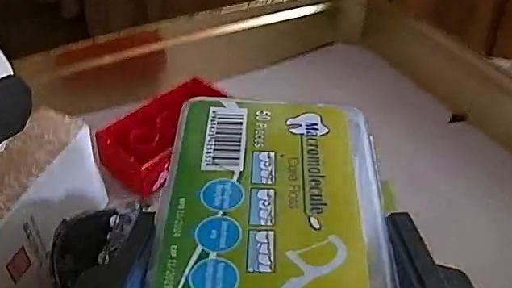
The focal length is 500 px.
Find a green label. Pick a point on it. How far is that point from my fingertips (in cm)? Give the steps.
Where the fingertips would meet: at (275, 232), depth ≈ 12.9 cm
Green label: at (263, 259), depth ≈ 9.5 cm
Forward = object depth − fingertip depth = 9.5 − 12.9 = -3.4 cm
Right of the fingertips ≈ -0.3 cm
Down from the fingertips ≈ -0.4 cm
Total distance = √(forward² + right² + down²) = √((-3.4)² + (-0.3)² + (-0.4)²) = 3.4 cm
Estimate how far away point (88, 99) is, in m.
0.233
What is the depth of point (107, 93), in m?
0.238
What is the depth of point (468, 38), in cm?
65.9
